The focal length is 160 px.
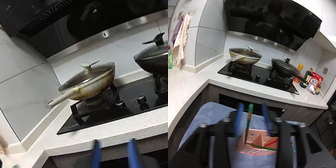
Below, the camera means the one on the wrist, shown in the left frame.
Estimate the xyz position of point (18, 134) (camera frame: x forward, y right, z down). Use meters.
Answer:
(0.741, -0.337, 0.238)

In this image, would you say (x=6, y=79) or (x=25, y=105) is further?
(x=25, y=105)

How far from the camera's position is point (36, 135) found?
0.819 meters

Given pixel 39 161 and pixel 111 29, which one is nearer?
pixel 39 161

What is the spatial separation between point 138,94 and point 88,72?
26.9cm

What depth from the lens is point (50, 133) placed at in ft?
2.663

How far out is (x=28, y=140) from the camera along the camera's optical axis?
0.765 meters

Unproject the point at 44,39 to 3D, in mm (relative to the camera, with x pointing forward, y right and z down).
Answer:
(998, -256, -286)

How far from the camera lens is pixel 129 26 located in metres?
0.893

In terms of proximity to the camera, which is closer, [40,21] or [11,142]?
[11,142]

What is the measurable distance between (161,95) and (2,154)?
3.041 ft

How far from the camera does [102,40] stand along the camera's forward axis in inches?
40.44

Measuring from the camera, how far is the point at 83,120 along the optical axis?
30.13 inches

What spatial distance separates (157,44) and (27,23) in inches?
25.93

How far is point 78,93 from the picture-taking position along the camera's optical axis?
0.739 m

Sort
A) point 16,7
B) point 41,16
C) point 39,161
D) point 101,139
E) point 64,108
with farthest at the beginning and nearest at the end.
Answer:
1. point 64,108
2. point 41,16
3. point 16,7
4. point 39,161
5. point 101,139

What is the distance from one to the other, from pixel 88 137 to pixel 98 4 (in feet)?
2.215

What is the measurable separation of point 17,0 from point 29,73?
0.449 m

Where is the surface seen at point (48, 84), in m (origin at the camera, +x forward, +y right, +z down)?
(1.101, -0.246, 0.002)

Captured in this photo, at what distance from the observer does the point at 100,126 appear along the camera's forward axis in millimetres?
639

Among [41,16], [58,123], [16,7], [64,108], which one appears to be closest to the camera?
[16,7]

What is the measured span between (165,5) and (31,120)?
98.3 centimetres

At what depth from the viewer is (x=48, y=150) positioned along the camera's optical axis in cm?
66.2
